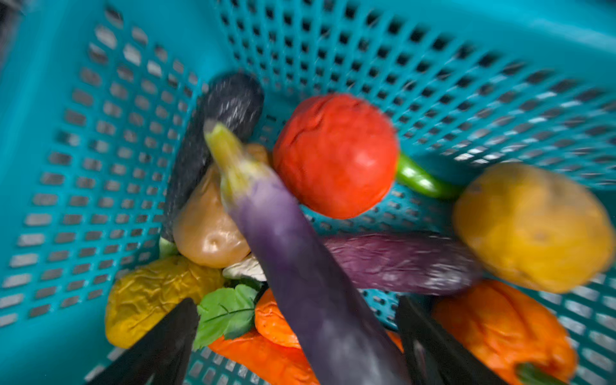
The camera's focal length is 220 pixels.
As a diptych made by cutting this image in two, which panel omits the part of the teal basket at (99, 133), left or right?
Right.
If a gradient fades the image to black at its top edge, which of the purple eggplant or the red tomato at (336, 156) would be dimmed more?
The red tomato.
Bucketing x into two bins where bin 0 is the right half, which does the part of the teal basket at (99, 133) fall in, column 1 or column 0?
Column 1.
